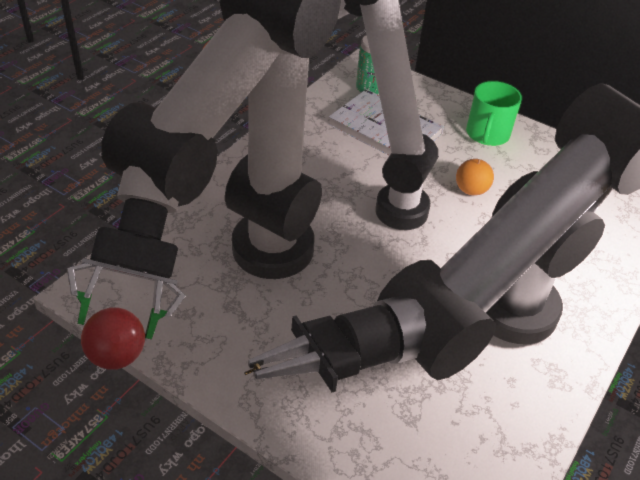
How far would I have to move to get from the mug @ x=490, y=118 to pixel x=486, y=74 in a straight line (m)? Round it. Tell me briefly. -> Roughly 0.6 m.
how about pixel x=258, y=181, is it farther than 2 m from the camera
True or false? -> False.
Estimate the distance between the camera and the mug @ x=490, y=118. [m] Round it. Tell me briefly. -> Looks like 1.4 m.
By how much does the camera's distance to pixel x=162, y=14 exceed its distance to pixel x=486, y=74 (m)? Round it. Tell me briefly. -> Approximately 1.5 m.
Tell me how far into the scene pixel x=365, y=63 sits, measured from the camera. [m] Round it. Tell me briefly. -> 1.5 m.
